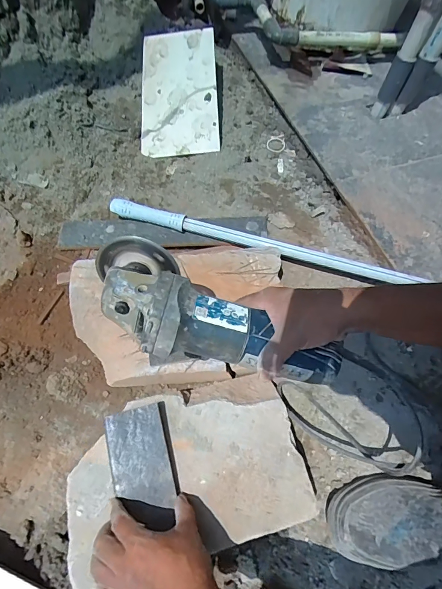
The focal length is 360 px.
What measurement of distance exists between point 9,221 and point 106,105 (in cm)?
35.2

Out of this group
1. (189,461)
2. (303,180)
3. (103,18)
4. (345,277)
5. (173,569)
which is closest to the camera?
(173,569)

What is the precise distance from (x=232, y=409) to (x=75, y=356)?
28.5cm

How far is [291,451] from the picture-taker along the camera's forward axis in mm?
461

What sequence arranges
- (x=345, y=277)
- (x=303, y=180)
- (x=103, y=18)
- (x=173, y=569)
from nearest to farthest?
(x=173, y=569) < (x=345, y=277) < (x=303, y=180) < (x=103, y=18)

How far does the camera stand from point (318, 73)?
89.3 cm

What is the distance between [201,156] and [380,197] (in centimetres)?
36.9

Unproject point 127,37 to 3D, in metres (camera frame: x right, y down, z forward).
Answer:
(-0.231, -0.636, 0.883)

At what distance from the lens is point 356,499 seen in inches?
18.42

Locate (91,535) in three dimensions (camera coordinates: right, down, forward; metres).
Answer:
(-0.153, 0.286, 0.424)

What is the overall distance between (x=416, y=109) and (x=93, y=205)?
0.76 m

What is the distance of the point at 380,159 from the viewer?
74.9cm

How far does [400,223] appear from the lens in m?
0.66

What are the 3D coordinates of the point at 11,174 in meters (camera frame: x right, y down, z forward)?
(-0.440, -0.253, 0.751)

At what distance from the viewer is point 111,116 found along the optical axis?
0.82 m

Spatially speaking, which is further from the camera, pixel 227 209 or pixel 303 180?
pixel 303 180

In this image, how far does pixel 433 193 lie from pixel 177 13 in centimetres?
100.5

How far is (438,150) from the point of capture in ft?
2.56

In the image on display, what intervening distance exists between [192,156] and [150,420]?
547 mm

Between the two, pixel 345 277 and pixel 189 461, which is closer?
pixel 189 461

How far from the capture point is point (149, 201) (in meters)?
0.74

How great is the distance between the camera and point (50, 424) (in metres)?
0.55

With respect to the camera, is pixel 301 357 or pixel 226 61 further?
pixel 226 61
